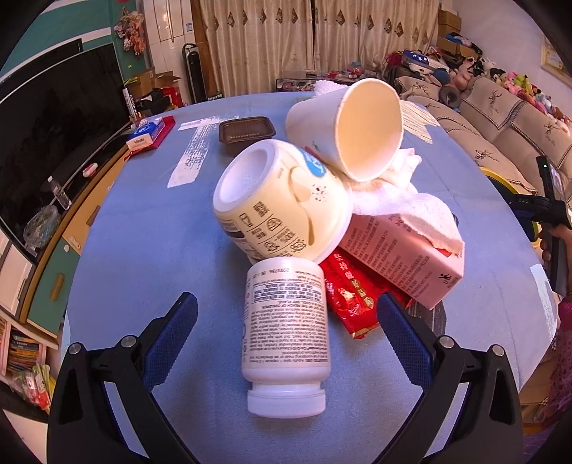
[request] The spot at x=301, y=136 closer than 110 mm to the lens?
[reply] No.
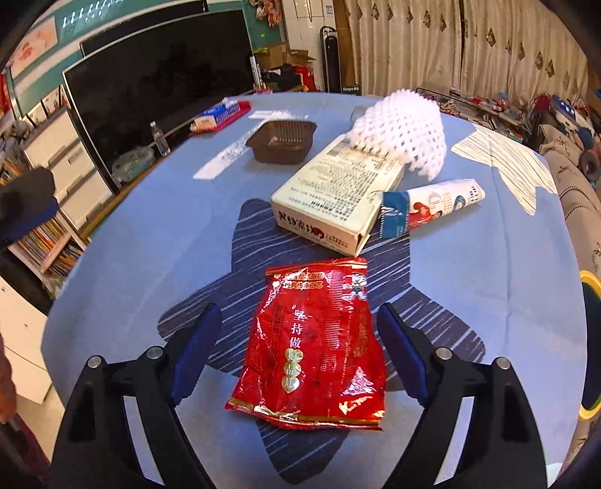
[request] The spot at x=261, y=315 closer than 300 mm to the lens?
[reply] Yes.
